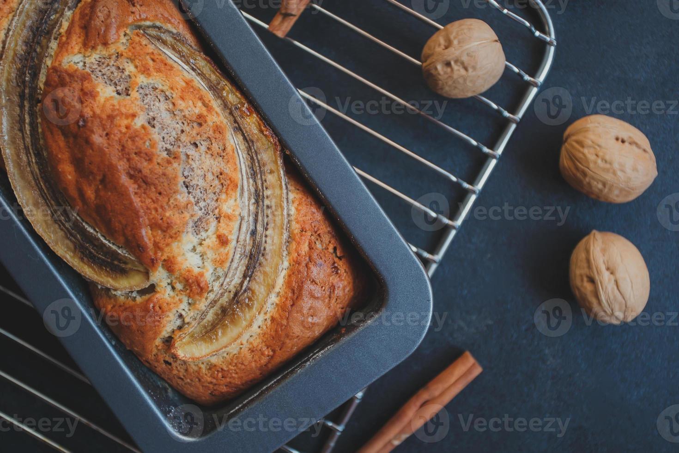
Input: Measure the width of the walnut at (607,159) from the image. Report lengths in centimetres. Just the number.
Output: 3.4
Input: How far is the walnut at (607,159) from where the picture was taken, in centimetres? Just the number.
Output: 29.5
